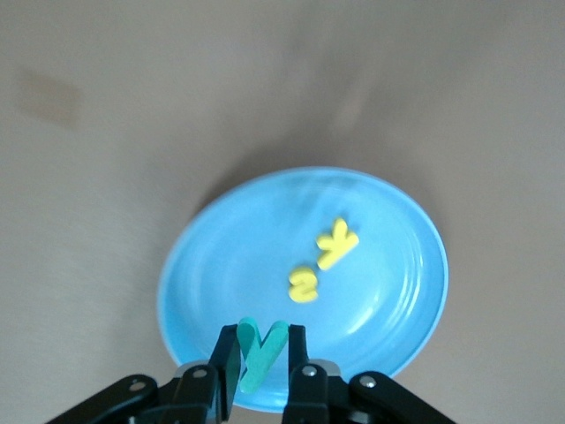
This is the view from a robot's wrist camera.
I want to know how far the point at [48, 287] is from the camera. Give it in centimeters.
Answer: It's roughly 22 centimetres from the lens.
What's the range from the camera to the blue plate located at [388, 291]? Give it in centimeters.
Answer: Depth: 26 centimetres.
Could you estimate how far the point at [57, 125] is from the camera? Give it in centimeters.
Answer: It's about 19 centimetres away.
Estimate how far from the lens the point at [11, 216] is. Give it in centimeters.
Answer: Depth: 20 centimetres.
camera to the point at [522, 262] distance pls
Give it in centimeters.
Answer: About 27 centimetres.
